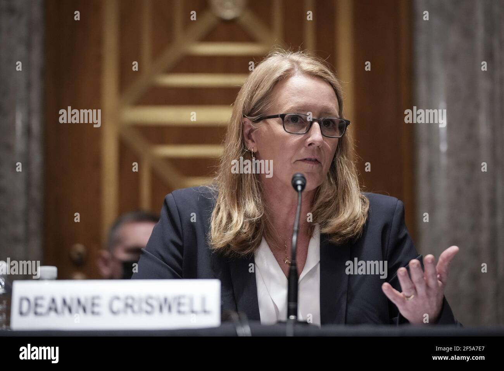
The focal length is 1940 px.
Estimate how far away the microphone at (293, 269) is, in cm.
272.9
